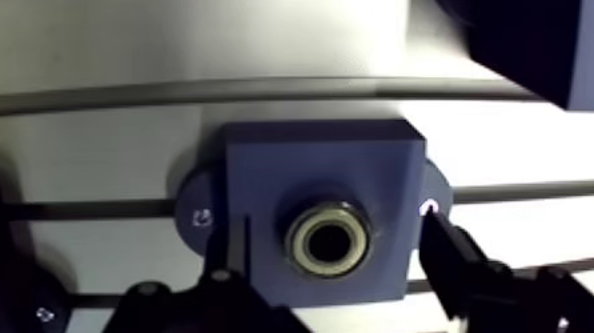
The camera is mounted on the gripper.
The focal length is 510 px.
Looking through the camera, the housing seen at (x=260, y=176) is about 0.186 m away.
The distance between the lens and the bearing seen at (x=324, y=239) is 0.198 m.
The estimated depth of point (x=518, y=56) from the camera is 0.162 m.
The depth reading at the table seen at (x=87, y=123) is 0.194 m.
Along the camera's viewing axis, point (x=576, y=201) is 0.241 m out.
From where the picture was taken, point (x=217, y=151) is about 0.205 m away.
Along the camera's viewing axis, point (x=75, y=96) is 0.195 m out.
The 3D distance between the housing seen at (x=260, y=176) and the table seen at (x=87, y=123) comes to 0.074 m.
